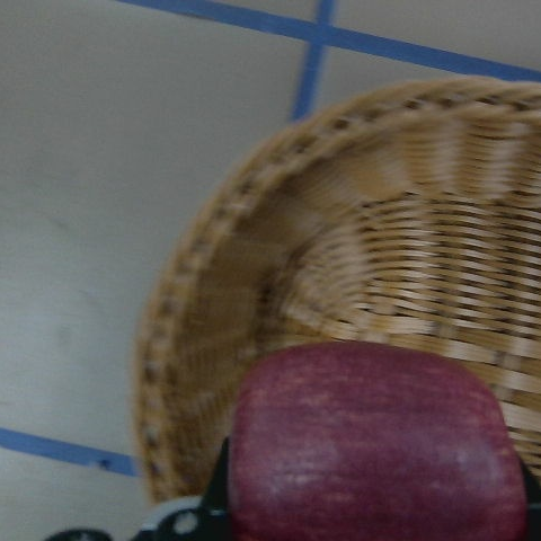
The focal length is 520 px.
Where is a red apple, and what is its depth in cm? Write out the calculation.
Position in the image: (363, 442)
Edges: (230, 441), (510, 441)
Span in the image = 510 - 230 = 280 px
Actual span ~ 6.8 cm
Depth = focal length * actual span / span in the image = 520 * 6.8 / 280 = 12.6 cm
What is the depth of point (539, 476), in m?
0.250
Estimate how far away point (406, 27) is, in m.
0.270
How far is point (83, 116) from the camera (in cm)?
26.7
